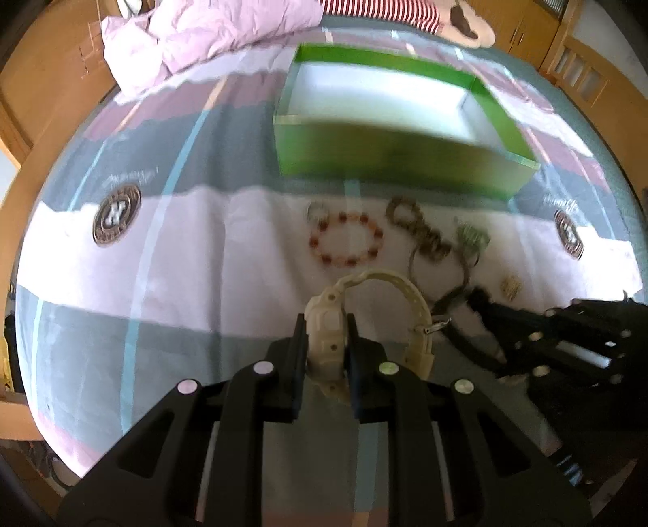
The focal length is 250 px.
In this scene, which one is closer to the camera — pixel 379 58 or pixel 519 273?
pixel 519 273

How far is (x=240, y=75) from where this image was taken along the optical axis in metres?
0.328

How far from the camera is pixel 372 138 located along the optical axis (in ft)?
0.610

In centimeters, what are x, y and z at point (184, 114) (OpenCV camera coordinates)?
(-20.7, -21.0, 28.2)

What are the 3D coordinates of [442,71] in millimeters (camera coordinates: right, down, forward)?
(176, -278, 265)

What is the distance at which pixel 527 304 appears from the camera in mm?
193

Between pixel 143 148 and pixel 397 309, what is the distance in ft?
1.208

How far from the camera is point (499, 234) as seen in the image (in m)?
0.224

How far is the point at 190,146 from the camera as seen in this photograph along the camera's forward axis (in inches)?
9.93

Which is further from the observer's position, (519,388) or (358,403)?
(519,388)

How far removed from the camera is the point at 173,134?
0.264 m

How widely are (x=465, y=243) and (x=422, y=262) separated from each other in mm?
51

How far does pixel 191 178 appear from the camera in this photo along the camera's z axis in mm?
231

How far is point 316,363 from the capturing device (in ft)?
0.314

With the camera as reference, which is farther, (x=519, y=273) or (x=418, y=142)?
(x=519, y=273)

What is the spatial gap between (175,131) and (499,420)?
40.1 centimetres

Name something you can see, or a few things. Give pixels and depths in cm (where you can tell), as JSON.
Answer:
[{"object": "striped pillow", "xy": [380, 8]}, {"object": "pink crumpled quilt", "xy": [202, 36]}, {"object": "dark bead bracelet", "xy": [417, 231]}, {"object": "red bead bracelet", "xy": [346, 243]}, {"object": "greenish trinket", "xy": [472, 239], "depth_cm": 20.7}, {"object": "cream plastic watch", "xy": [376, 307], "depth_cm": 19.0}]

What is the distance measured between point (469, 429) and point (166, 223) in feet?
0.875
